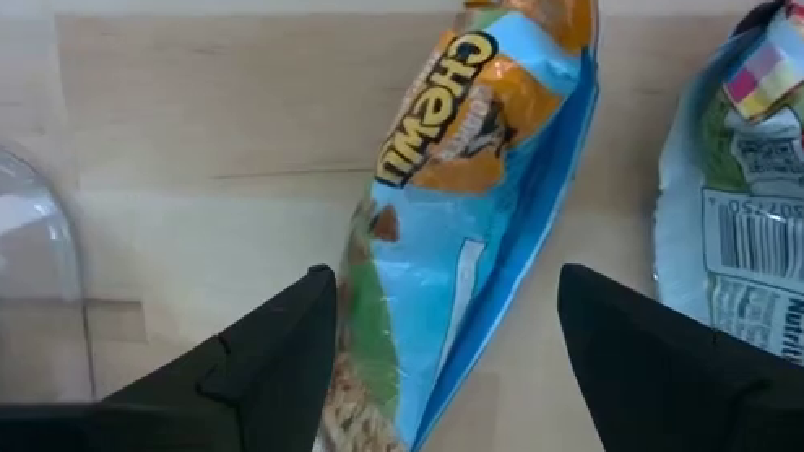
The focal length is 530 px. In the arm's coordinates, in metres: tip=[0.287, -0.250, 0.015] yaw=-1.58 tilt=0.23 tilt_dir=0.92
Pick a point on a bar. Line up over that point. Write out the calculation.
Bar: pixel (462, 207)
Going straight down, the gripper lands at: (460, 290)
Error right in the image ≈ 0.000 m
Error up in the image ≈ 0.018 m
Image right, in the arm's axes = (cos(yaw), sin(yaw)) = (cos(-1.58), sin(-1.58)) = (-0.009, -1.000)
Image up, in the arm's axes = (-sin(yaw), cos(yaw)) = (1.000, -0.009)
Move = error right × image right + error up × image up = 0.000 × (-0.009, -1.000) + 0.018 × (1.000, -0.009) = (0.018, 0.000) m
Goal = tip + move = (0.287, -0.250) + (0.018, 0.000) = (0.305, -0.250) m
Length of the move = √(0.018² + 0.000²) = 0.018 m
Already lined up (within 0.02 m)? 0.018 < 0.02, so yes
